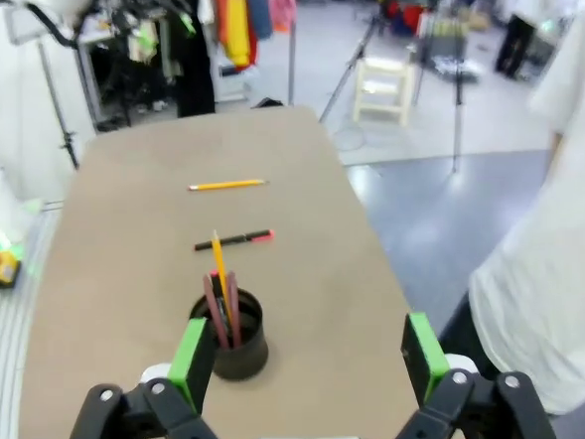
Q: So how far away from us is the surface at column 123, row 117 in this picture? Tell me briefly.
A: 2.77 metres, roughly.
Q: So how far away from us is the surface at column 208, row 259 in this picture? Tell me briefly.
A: 0.57 metres, roughly.
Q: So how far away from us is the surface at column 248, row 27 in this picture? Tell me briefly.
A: 1.59 metres, roughly.
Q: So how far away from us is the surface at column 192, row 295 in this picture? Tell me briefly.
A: 0.52 metres, roughly.
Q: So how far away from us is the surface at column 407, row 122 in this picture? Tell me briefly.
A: 2.75 metres, roughly.
